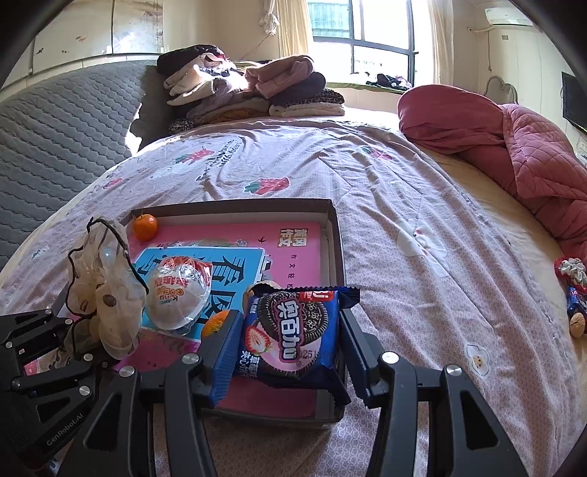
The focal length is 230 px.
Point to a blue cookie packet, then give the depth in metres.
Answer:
(294, 330), 0.109 metres

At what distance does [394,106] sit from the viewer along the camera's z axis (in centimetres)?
203.9

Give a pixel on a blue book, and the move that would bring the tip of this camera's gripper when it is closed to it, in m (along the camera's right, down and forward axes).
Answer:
(228, 272), offset (-0.062, -0.022, 0.084)

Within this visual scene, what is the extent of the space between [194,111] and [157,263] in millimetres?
1184

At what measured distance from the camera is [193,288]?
14.6cm

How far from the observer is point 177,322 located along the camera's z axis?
132mm

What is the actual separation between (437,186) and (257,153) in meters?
0.382

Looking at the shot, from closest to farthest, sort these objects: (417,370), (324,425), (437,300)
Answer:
(417,370), (324,425), (437,300)

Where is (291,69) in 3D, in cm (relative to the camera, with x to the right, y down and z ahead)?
(0.1, -91.5, 82.0)

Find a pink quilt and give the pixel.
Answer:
(514,147)

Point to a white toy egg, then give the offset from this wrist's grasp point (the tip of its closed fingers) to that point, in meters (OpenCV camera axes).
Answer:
(180, 294), offset (-0.076, -0.011, 0.008)

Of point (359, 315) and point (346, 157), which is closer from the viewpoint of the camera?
point (359, 315)

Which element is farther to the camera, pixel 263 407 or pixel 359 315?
pixel 359 315

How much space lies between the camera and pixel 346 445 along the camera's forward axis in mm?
96

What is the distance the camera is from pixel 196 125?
102.9cm

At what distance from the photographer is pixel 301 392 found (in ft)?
0.406

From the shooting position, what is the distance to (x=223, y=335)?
3.66 inches

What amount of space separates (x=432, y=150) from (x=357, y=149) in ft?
0.990

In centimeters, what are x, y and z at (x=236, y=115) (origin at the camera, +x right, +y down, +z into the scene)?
(-28.9, -74.9, 99.7)

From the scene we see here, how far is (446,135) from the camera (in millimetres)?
480
